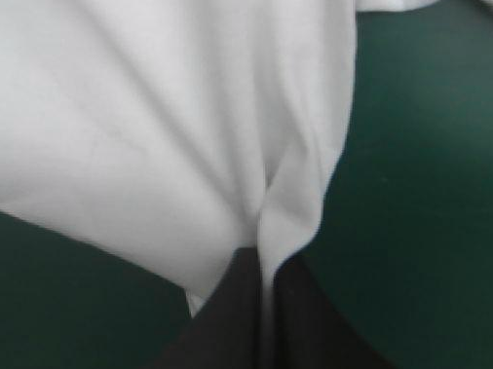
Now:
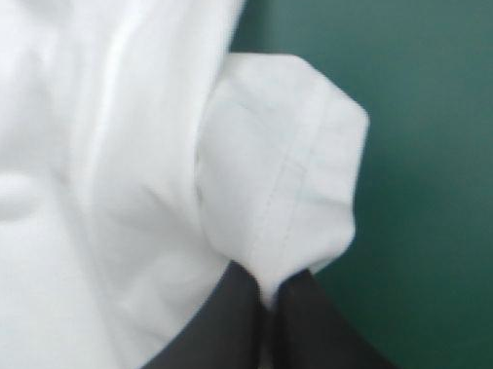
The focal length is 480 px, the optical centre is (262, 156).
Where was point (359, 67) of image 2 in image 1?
out of view
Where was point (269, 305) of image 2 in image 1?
on the gripper
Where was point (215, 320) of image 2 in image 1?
on the gripper
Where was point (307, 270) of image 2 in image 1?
on the gripper
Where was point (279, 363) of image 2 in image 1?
on the gripper
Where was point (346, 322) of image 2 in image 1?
on the gripper
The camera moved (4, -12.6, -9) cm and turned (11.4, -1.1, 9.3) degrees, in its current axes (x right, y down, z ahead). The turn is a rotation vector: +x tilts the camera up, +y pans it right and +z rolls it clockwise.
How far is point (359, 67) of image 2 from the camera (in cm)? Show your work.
Match in image 1: out of view, so can't triangulate
Depth ≈ 17.9 cm
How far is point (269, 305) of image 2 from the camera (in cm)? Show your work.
Match in image 1: it moves with the camera, so can't triangulate
Depth ≈ 10.4 cm
